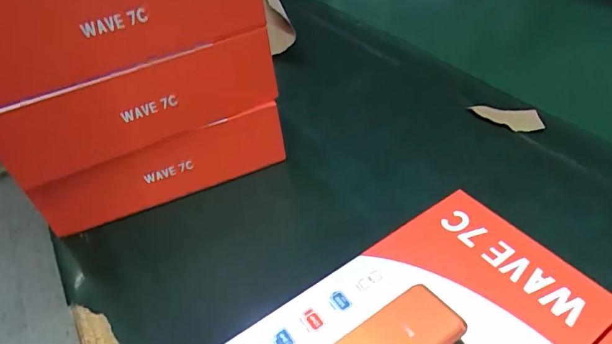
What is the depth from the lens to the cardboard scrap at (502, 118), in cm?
35.8
